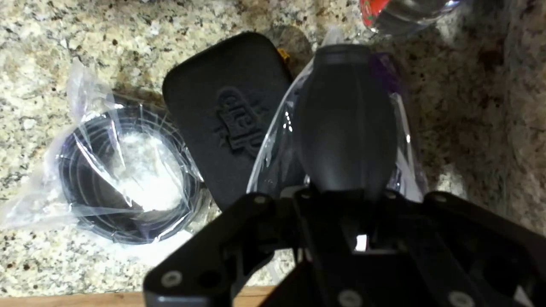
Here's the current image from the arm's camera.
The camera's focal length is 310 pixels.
What's the as-the-crow-flies distance from the point at 181,142 to the point at 514,75? I need it in centimeters. Digits only. -> 23.8
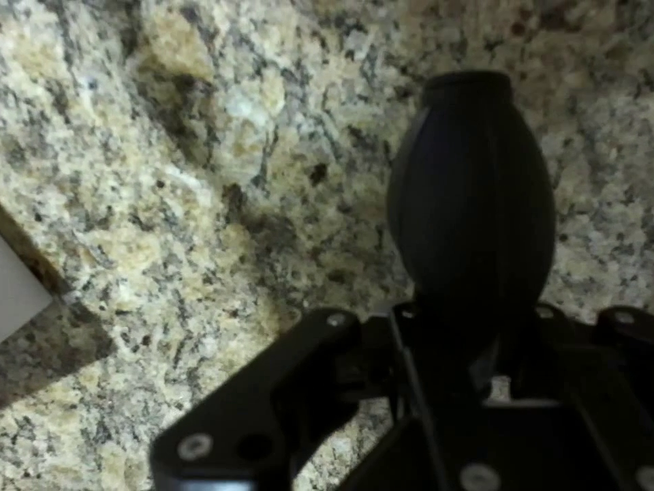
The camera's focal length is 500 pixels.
What's the as-the-crow-flies distance from the point at 212,457 to the point at 456,176? I need it in centimeters. Digits only. -> 7.7
